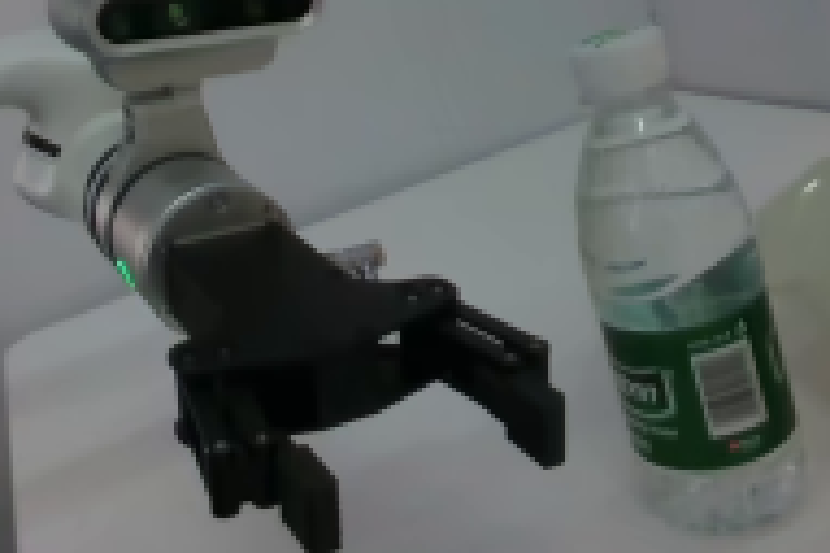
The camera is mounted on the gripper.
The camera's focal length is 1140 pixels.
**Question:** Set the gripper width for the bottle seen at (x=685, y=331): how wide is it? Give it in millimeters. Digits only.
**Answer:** 58

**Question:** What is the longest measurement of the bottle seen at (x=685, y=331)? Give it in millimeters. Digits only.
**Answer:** 177

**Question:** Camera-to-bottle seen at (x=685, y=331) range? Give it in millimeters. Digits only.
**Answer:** 383

